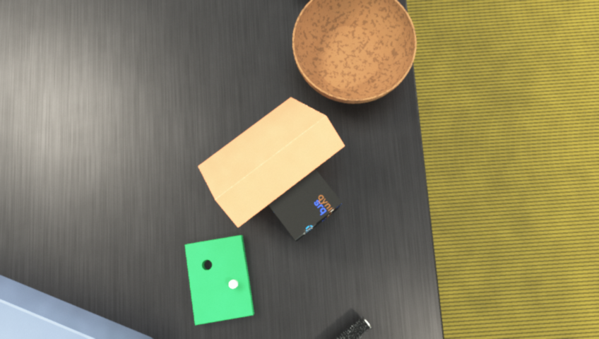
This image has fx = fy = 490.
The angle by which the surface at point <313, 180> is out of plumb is 90 deg.
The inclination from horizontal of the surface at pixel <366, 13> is 48 deg.
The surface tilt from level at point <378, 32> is 39 deg.
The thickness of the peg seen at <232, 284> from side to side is 0.8 cm.
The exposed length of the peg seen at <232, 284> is 0.9 cm.
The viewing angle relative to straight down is 10 deg.
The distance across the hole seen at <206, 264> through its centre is 1.0 cm.
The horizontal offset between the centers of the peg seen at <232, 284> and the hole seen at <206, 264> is 3.3 cm.
